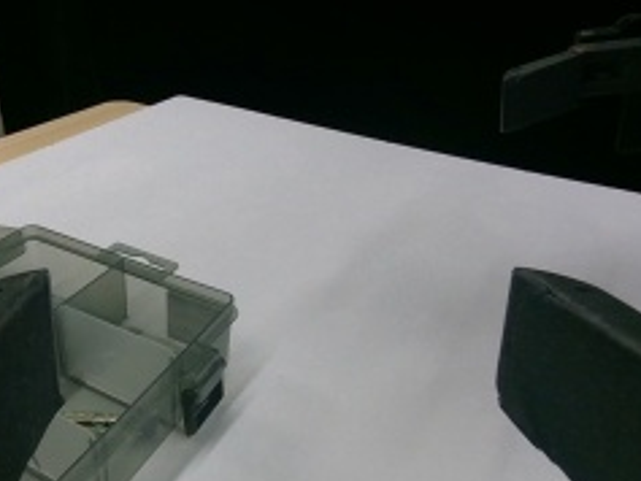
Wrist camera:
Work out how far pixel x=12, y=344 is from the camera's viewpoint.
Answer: about 67 mm
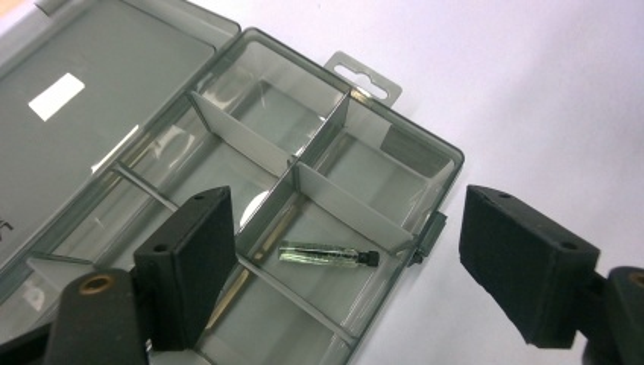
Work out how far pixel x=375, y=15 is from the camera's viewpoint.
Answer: about 228 mm
